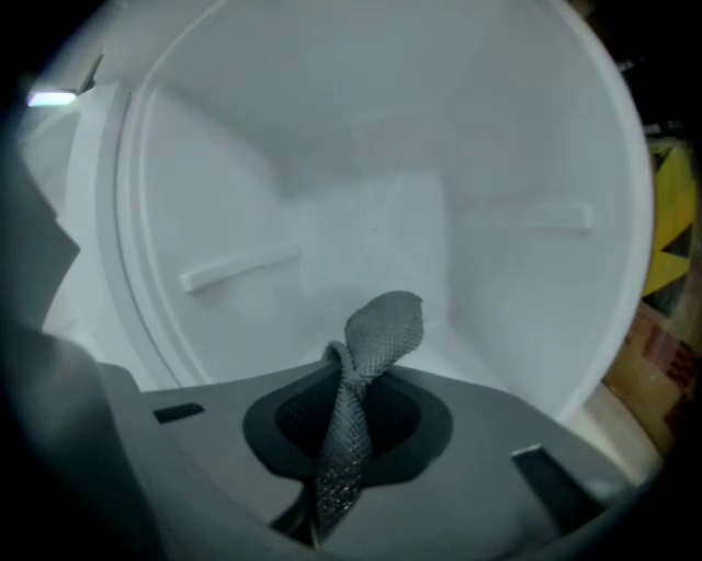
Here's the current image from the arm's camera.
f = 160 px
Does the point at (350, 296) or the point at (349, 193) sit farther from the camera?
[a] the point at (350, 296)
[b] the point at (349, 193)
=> [a]
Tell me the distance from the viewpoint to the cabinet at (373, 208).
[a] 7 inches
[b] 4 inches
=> [a]
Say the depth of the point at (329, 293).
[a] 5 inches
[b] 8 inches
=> [b]
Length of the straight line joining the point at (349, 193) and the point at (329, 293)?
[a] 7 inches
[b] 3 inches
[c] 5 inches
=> [c]
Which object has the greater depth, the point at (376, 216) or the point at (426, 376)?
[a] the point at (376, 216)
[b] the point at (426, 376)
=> [a]
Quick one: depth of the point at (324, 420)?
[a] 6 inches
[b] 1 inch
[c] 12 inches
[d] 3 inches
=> [d]
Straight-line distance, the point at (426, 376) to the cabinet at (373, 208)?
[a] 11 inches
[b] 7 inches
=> [b]
